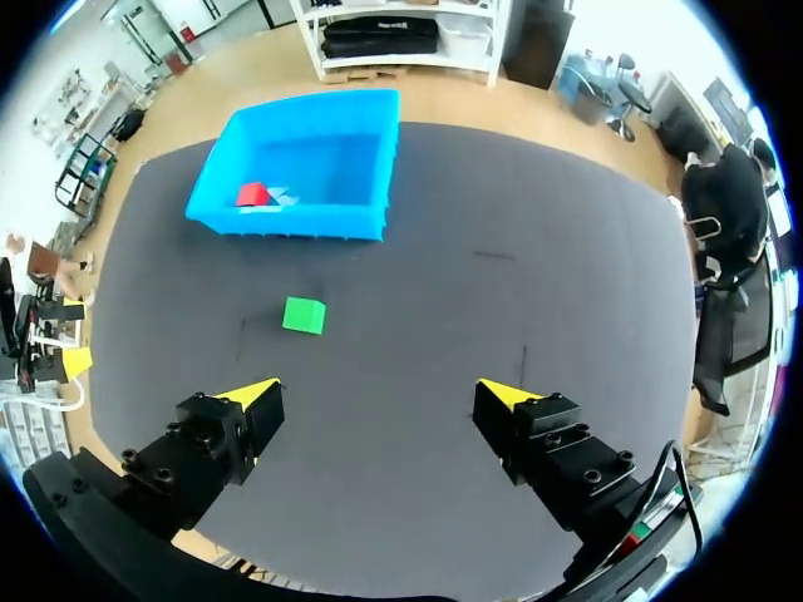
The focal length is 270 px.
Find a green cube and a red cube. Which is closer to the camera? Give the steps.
Green cube: pixel (304, 316), depth ≈ 23.5 cm
Red cube: pixel (251, 193), depth ≈ 26.6 cm
Depths: 23.5 < 26.6
Answer: green cube
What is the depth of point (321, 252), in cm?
27.7
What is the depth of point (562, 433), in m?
0.06
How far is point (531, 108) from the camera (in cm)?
111.3
